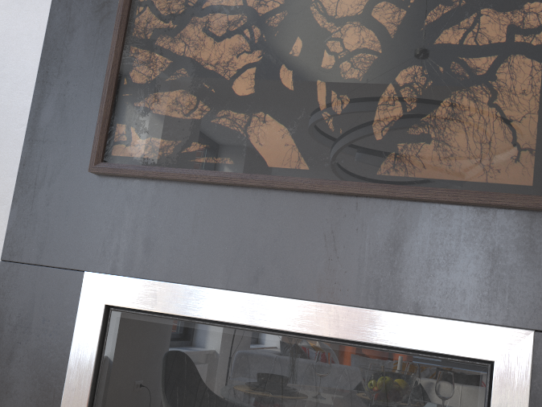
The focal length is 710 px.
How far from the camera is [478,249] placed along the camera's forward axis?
1.43m

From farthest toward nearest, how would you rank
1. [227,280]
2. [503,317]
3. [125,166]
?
[125,166]
[227,280]
[503,317]

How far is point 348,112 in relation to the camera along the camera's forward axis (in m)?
1.55

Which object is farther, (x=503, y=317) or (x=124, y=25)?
(x=124, y=25)

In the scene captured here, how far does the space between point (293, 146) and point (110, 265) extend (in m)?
0.52

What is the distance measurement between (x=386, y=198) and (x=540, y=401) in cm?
50

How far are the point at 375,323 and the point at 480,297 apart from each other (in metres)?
0.22

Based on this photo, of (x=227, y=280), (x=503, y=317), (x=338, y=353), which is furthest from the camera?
(x=227, y=280)

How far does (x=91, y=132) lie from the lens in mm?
1768

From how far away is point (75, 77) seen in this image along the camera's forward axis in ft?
5.94

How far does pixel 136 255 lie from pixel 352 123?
1.92ft

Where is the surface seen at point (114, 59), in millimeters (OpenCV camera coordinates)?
(-384, -354, 1754)

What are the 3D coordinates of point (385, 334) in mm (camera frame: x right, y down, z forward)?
(234, 267, 1454)

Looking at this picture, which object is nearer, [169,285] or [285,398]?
[285,398]

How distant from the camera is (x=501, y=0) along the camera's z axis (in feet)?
4.90

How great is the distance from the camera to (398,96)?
152 centimetres

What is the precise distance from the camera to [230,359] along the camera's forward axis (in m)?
1.56

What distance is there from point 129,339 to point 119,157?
0.43 metres

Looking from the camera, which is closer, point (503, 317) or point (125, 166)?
point (503, 317)

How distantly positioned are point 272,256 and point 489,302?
46 centimetres

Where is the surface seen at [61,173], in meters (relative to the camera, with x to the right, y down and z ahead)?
(-0.52, -0.07, 1.77)

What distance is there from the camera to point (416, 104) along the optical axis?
59.4 inches

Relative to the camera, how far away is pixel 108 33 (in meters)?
1.80
